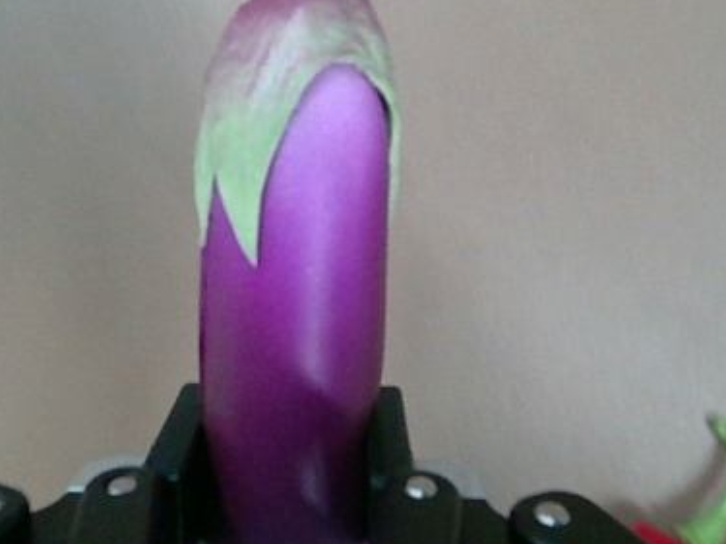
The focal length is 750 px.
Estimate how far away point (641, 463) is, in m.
0.293
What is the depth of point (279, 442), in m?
0.132
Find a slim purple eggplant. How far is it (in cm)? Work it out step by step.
Position in the image: (299, 138)
Edge pixels: (201, 240), (385, 247)
Apparent size = sqrt((385 - 201)^2 + (247 - 240)^2) = 184 px
Real size ≈ 3.4 cm
Depth = focal length * real size / apparent size = 750 * 3.4 / 184 = 13.9 cm
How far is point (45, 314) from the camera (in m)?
0.304
